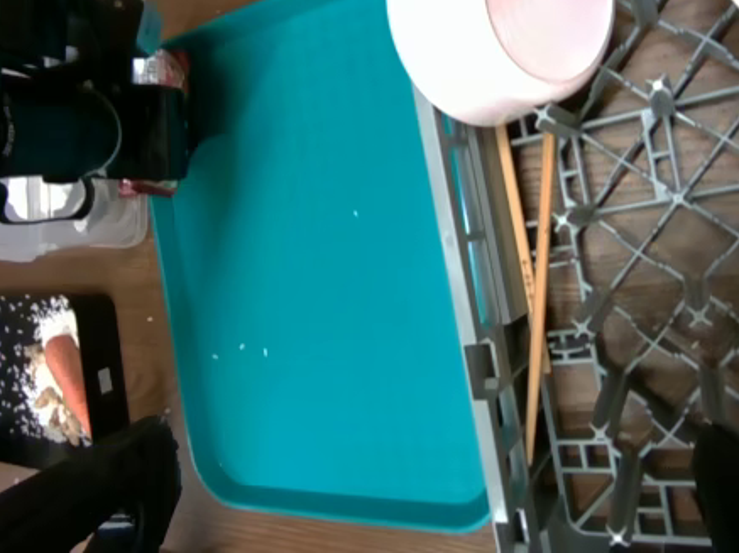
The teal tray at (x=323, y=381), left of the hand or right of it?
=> Left.
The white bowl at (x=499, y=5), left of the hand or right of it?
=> Right.
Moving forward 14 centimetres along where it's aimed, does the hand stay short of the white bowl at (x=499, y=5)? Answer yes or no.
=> Yes.
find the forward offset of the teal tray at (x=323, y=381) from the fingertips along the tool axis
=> 28.6 centimetres.
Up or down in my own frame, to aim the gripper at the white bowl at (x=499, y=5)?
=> Up.
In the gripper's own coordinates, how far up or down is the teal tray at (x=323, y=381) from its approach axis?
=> Down 21.2 centimetres.
